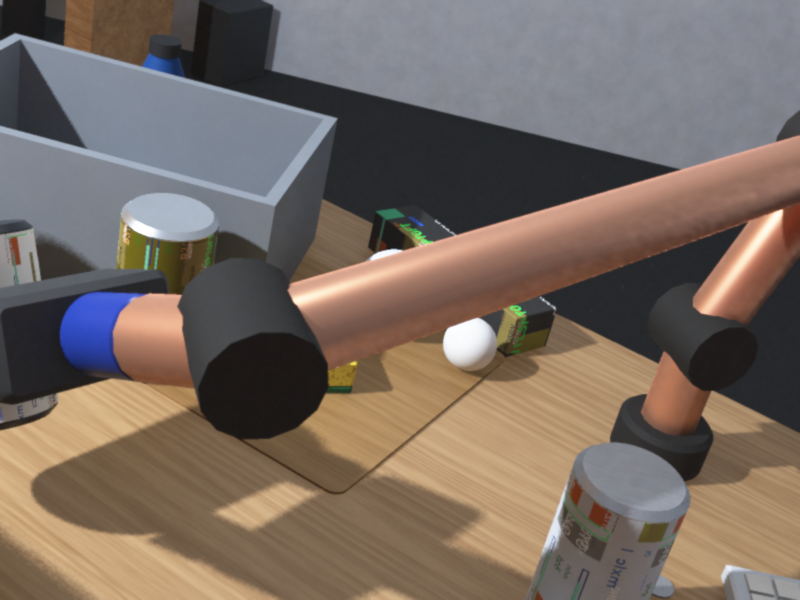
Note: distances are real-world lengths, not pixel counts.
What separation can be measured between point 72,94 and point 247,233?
0.958 feet

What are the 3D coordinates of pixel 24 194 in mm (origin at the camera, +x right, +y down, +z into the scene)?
(-282, -79, 849)

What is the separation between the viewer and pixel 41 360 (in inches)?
21.14

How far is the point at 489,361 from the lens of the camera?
35.16 inches

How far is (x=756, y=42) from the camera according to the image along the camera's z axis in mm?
3627

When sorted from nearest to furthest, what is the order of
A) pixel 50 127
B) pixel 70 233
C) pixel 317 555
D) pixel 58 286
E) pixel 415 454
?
pixel 58 286 → pixel 317 555 → pixel 415 454 → pixel 70 233 → pixel 50 127

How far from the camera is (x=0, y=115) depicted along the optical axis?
1.00 metres

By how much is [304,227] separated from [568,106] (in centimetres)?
296.3

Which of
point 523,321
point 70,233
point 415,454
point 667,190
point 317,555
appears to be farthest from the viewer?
point 523,321

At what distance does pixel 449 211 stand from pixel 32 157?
238.0 centimetres

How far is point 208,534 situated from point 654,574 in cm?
26.6

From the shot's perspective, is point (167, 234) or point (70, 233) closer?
point (167, 234)

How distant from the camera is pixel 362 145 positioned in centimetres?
346.0

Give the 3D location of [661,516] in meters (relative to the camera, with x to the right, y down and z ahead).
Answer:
(0.138, 0.115, 0.598)

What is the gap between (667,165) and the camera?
385.8cm

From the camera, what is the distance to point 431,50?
12.368 ft

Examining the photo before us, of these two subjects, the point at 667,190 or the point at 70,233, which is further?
the point at 70,233

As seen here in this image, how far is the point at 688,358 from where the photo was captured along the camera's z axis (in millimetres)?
776

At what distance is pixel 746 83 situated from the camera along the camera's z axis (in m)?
3.69

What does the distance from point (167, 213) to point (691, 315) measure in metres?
0.37

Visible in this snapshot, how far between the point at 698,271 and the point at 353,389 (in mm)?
2482

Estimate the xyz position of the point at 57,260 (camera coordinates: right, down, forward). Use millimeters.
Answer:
(-264, -30, 871)

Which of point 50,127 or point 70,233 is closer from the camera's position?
point 70,233
